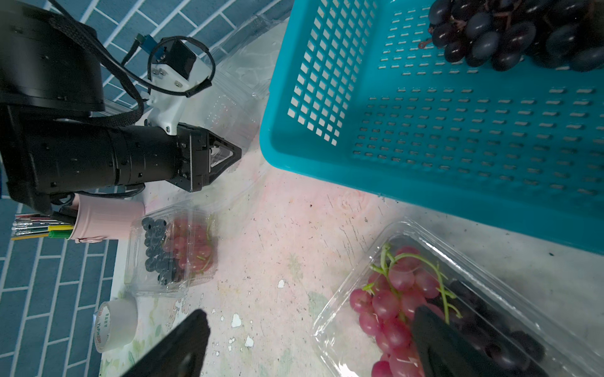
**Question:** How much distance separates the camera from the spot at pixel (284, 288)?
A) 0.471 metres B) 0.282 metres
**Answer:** B)

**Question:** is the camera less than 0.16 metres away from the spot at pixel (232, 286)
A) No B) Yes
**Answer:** A)

